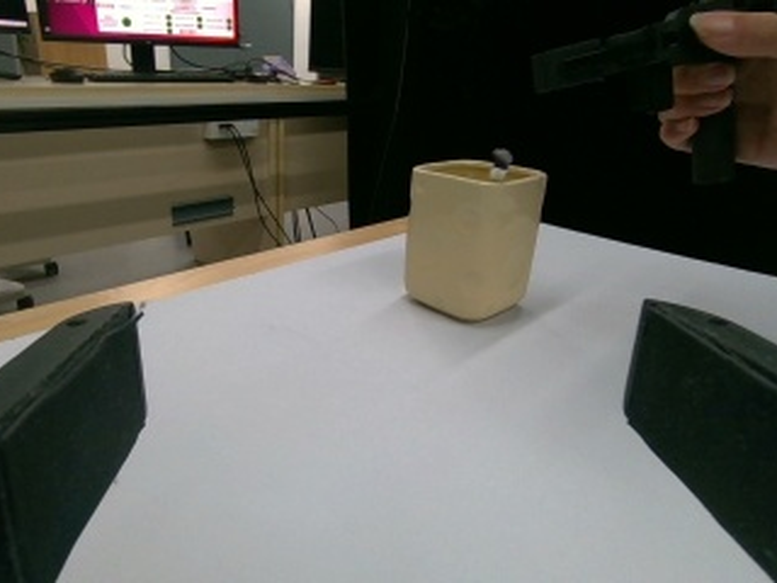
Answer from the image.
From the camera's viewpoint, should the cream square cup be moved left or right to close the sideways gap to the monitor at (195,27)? left
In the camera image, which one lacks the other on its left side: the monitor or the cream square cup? the monitor
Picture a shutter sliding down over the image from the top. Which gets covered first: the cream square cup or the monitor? the monitor
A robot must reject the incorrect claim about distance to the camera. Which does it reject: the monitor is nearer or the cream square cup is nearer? the monitor is nearer
